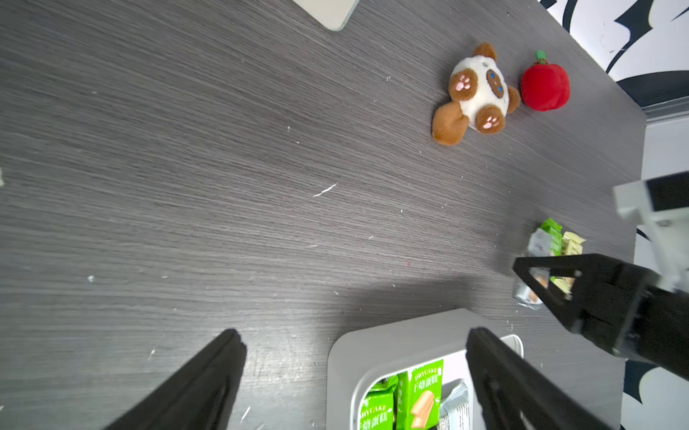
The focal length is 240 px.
Can you estimate how wide the red plush apple actually is?
Options: 9.9 cm | 6.6 cm | 14.7 cm | 21.8 cm

6.6 cm

quick check: the plush toy near (484, 99) or the red plush apple closer to cam?
Options: the red plush apple | the plush toy

the plush toy

